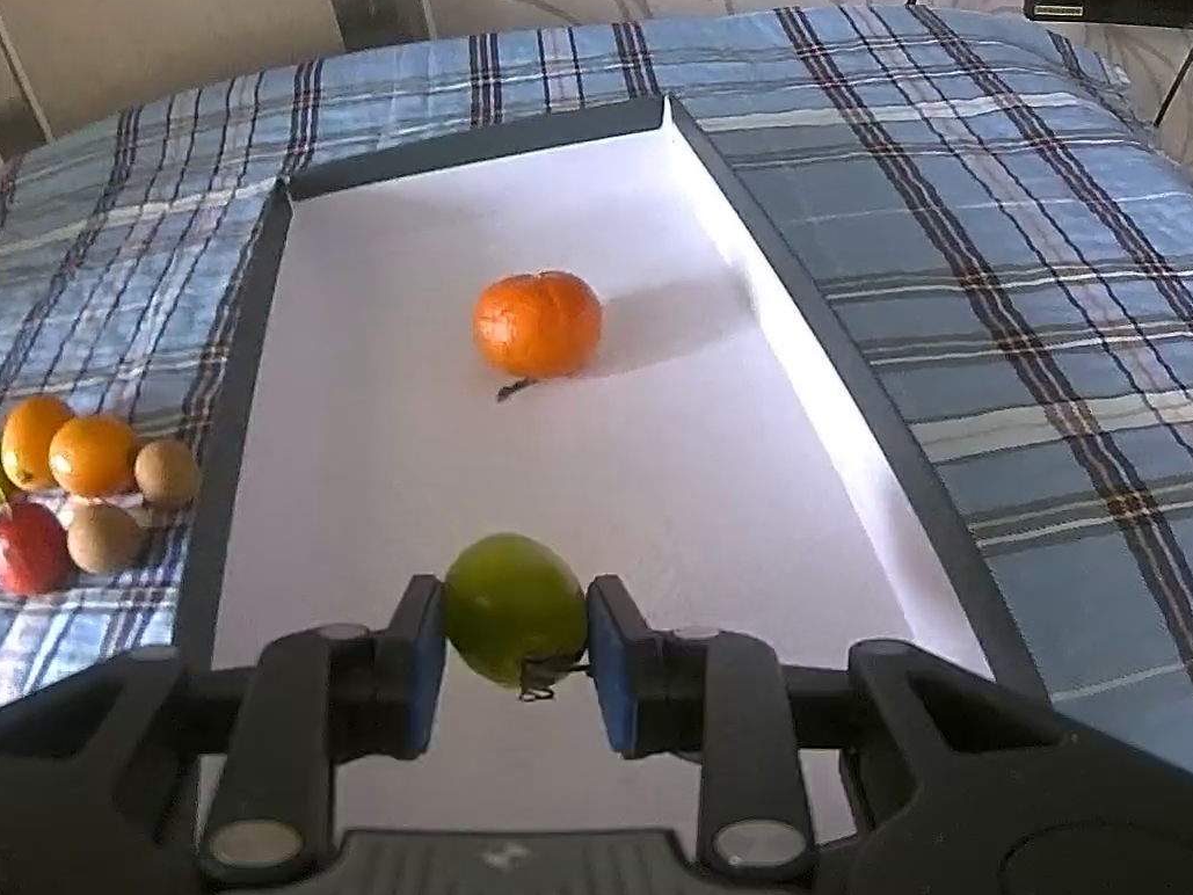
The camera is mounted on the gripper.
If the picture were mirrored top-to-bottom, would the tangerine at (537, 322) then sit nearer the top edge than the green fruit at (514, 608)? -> No.
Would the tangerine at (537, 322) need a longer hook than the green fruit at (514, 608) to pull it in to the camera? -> Yes.
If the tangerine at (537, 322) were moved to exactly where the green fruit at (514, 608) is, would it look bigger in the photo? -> Yes.
